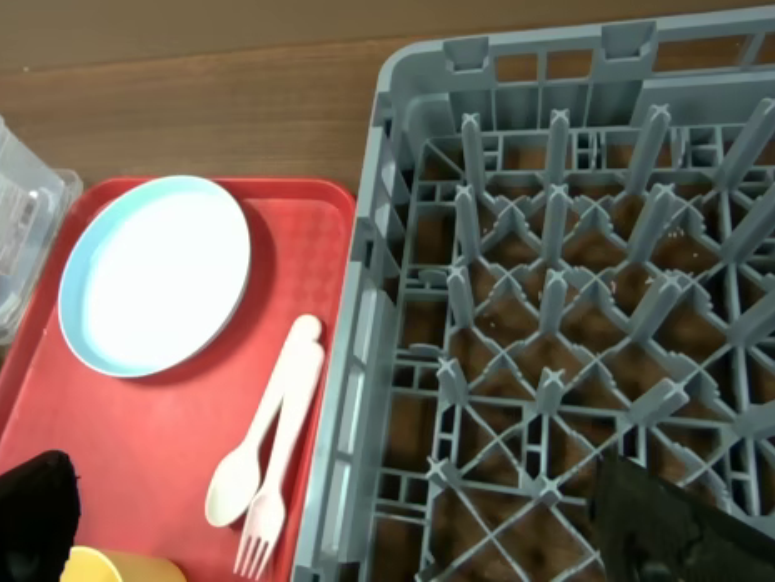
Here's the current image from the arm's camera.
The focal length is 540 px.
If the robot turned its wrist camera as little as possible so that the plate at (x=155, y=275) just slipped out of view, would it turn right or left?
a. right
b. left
a.
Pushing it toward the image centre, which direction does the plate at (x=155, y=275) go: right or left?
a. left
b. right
b.
